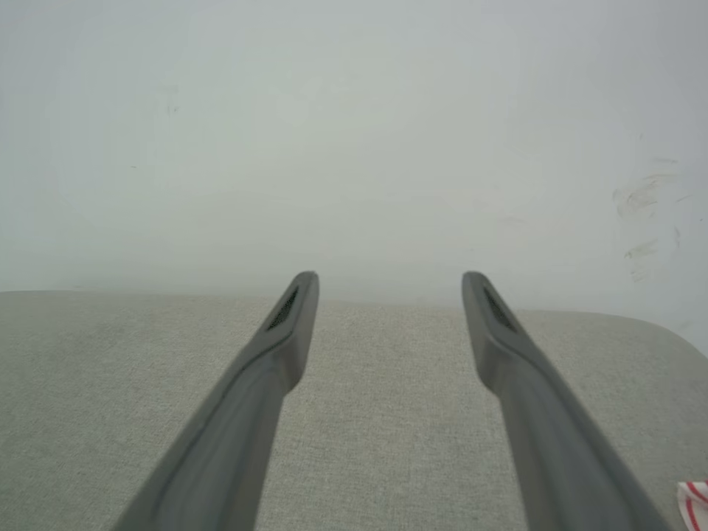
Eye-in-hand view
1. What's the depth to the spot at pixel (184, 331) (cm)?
46
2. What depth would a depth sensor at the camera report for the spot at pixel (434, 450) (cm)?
28
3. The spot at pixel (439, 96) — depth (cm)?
51
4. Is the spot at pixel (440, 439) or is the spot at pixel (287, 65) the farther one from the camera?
spot at pixel (287, 65)
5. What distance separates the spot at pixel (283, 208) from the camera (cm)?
63
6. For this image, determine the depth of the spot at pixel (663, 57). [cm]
42
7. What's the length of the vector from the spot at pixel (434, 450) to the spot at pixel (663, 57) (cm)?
56
